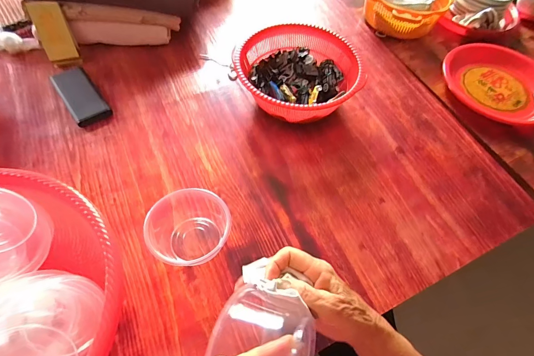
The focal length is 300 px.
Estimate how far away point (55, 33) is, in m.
0.60
